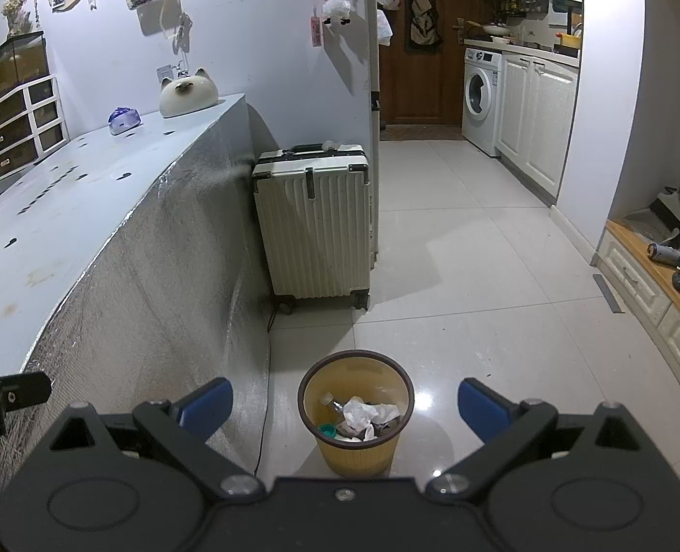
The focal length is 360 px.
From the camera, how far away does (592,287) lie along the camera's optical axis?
4.297ft

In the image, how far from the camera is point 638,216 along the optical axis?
4.050ft

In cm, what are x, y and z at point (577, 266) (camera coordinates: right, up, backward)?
(111.2, 5.8, -142.4)

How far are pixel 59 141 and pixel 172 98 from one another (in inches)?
23.39

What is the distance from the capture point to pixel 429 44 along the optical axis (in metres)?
2.62

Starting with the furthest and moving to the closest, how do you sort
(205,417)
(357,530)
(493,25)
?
(493,25) → (205,417) → (357,530)

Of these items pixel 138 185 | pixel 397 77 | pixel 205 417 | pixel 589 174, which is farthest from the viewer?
pixel 397 77

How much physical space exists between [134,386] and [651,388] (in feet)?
4.81

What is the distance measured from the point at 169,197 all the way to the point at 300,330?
0.82m

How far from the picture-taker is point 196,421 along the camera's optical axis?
9.7cm

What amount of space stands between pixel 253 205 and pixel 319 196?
8.48 inches

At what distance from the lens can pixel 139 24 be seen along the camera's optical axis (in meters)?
0.83

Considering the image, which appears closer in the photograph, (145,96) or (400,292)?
(145,96)

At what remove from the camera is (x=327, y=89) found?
41.24 inches

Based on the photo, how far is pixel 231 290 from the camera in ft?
2.59

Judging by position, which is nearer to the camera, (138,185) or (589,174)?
(138,185)

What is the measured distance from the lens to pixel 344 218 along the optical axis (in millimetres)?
1087

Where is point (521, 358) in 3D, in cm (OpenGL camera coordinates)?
(60.3, -26.9, -107.0)

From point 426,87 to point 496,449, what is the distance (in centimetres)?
340.2

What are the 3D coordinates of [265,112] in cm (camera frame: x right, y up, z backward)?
(-24.7, 54.0, -108.4)

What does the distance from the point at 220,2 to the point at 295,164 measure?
0.61 metres

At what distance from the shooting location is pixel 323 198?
1.04m
